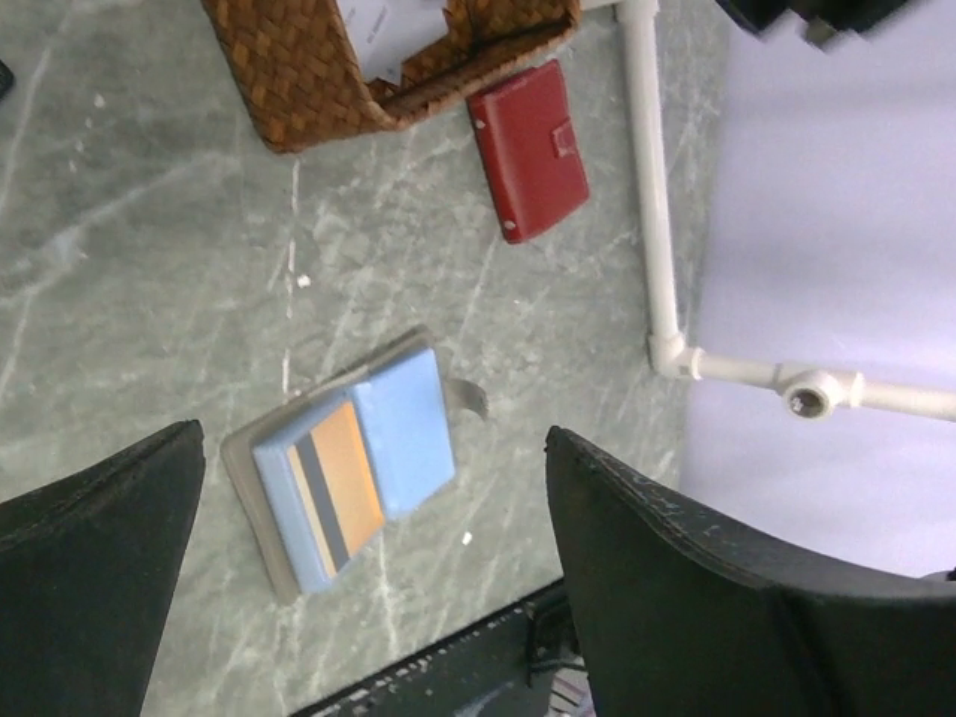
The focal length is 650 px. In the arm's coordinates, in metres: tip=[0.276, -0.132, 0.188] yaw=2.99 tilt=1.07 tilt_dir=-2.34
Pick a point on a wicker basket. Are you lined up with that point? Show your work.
Wicker basket: pixel (309, 97)
Going straight down, the gripper lands at: (79, 372)
Gap right in the image ≈ 0.080 m
Gap up in the image ≈ 0.119 m
Image right, in the arm's axes = (cos(yaw), sin(yaw)) = (cos(2.99), sin(2.99)) = (-0.989, 0.151)
Image up, in the arm's axes = (-sin(yaw), cos(yaw)) = (-0.151, -0.989)
Move = gap right × image right + gap up × image up = 0.080 × (-0.989, 0.151) + 0.119 × (-0.151, -0.989) = (-0.097, -0.106) m
Target = tip + move = (0.276, -0.132) + (-0.097, -0.106) = (0.179, -0.238) m
Length of the move = √((-0.097)² + (-0.106)²) = 0.144 m
Lined up (within 0.02 m)? 0.144 ≥ 0.02, so no
